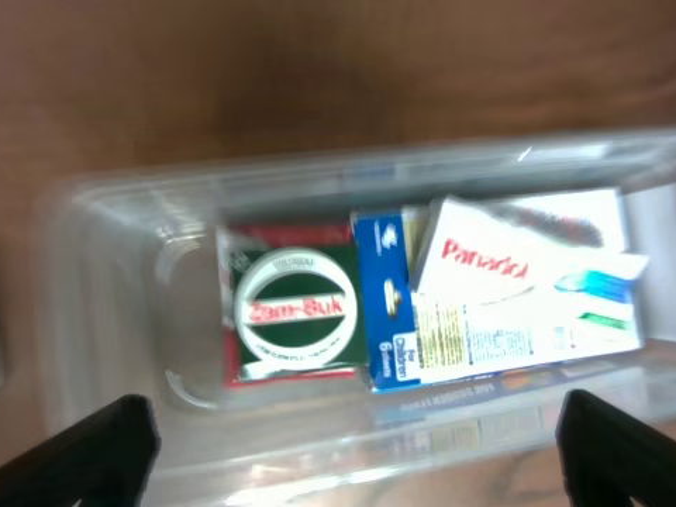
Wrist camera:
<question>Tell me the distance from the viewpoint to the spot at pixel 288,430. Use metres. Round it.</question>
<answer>0.28 metres</answer>
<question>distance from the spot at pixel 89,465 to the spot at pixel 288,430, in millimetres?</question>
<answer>217 millimetres</answer>
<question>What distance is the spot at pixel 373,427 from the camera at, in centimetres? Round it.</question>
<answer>28 centimetres</answer>
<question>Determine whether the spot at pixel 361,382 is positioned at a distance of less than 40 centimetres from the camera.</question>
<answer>Yes</answer>
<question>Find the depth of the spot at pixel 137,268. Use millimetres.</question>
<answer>273 millimetres</answer>
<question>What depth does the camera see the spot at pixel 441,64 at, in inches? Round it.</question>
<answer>12 inches</answer>
